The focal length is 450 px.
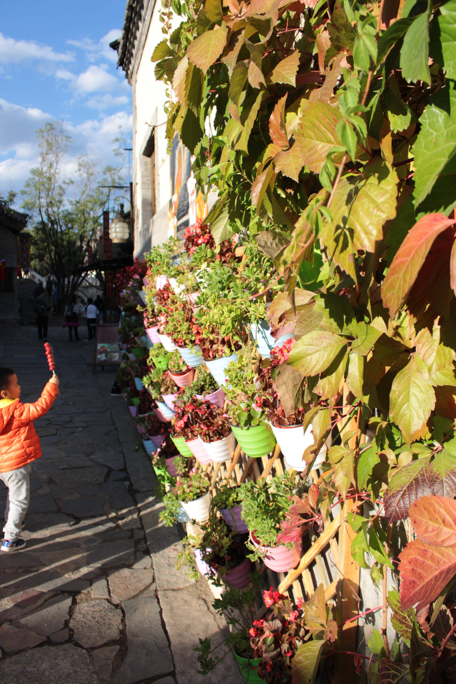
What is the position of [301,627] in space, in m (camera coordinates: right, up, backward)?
(0.26, -1.01, -1.61)

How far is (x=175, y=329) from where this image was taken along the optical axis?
104 inches

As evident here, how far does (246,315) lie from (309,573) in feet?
3.36

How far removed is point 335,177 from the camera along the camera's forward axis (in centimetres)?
72

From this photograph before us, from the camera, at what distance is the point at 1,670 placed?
2.24m

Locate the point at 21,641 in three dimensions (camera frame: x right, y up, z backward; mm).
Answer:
(-1113, -1613, -2447)

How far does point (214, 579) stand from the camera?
2500 millimetres

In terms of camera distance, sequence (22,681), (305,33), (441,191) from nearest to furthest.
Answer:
1. (441,191)
2. (305,33)
3. (22,681)

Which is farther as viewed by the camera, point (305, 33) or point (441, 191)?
point (305, 33)

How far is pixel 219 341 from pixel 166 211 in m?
3.30

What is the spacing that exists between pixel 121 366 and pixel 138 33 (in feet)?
15.4

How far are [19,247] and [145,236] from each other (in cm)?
2008

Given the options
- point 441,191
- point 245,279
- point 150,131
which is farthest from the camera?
point 150,131

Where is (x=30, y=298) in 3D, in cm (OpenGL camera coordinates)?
(-1110, 244, -2552)

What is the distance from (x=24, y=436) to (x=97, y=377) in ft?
20.8

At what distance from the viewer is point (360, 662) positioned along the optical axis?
1217 mm

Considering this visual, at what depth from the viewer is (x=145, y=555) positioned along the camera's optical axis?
3.31 m

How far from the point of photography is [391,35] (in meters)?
0.55

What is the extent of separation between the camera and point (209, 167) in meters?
1.45

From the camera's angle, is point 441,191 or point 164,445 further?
point 164,445

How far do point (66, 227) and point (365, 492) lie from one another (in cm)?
2917

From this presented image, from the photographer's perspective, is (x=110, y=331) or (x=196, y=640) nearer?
(x=196, y=640)

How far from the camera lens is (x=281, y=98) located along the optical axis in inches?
36.6
